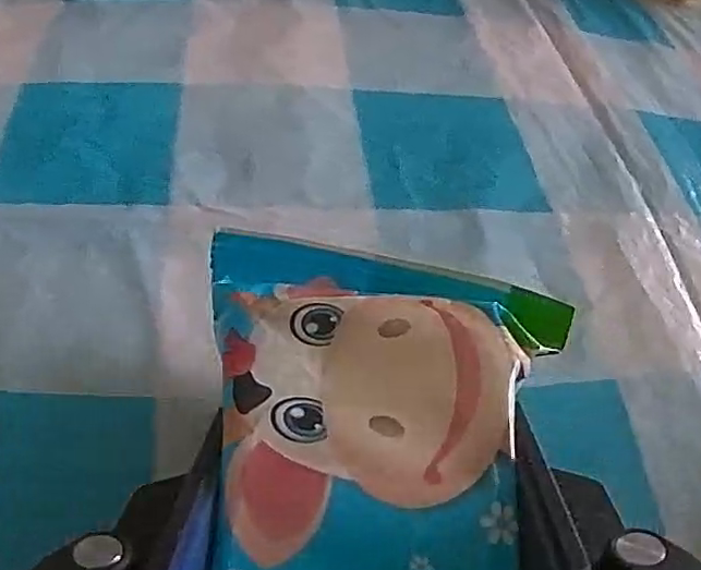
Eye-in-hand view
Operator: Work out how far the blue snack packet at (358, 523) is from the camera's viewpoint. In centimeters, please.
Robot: 9.5 centimeters
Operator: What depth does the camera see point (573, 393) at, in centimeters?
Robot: 15.6 centimeters
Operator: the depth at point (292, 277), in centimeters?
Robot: 13.0 centimeters
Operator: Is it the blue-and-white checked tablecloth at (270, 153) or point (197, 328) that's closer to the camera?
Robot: point (197, 328)
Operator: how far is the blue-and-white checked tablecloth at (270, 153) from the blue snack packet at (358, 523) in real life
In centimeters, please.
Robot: 12.5 centimeters
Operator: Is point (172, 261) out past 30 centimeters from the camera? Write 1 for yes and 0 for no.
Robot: 0
